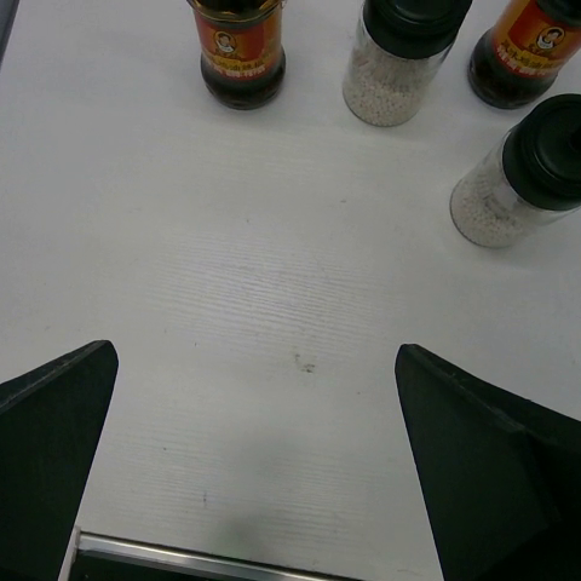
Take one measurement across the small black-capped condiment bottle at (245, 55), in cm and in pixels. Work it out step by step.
Physical span ≈ 5.9 cm
Endpoints: (202, 55), (285, 55)
Apparent span = 285 − 202 = 83 px
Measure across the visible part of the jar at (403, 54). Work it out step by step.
Physical span ≈ 5.8 cm
Endpoints: (356, 34), (437, 69)
Apparent span = √((437 − 356)² + (69 − 34)²) = 88 px
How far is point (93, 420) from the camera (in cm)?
13.1
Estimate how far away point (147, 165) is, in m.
0.367
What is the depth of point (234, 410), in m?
0.338
